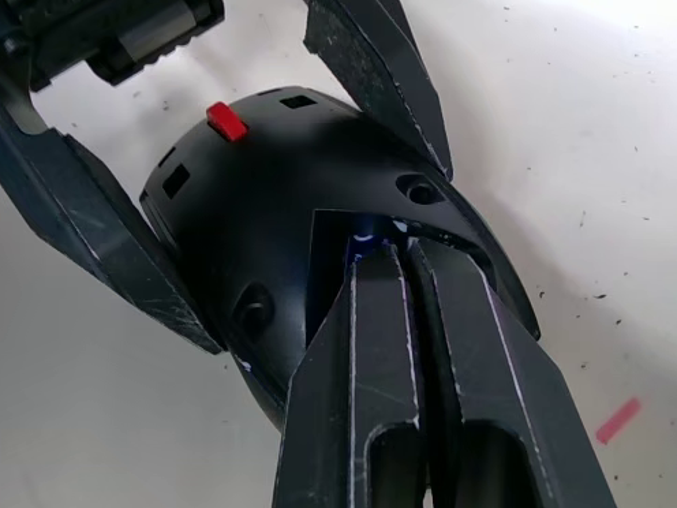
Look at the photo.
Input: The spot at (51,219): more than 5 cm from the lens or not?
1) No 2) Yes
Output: 2)
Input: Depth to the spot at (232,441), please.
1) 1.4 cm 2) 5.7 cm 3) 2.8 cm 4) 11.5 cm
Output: 4)
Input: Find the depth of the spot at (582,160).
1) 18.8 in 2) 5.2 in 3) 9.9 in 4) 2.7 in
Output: 2)
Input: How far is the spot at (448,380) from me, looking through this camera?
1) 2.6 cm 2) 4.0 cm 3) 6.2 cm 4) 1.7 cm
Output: 3)
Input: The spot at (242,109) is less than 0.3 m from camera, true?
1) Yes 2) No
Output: 1)
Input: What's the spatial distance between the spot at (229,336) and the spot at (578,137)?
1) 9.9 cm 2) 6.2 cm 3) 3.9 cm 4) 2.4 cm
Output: 1)
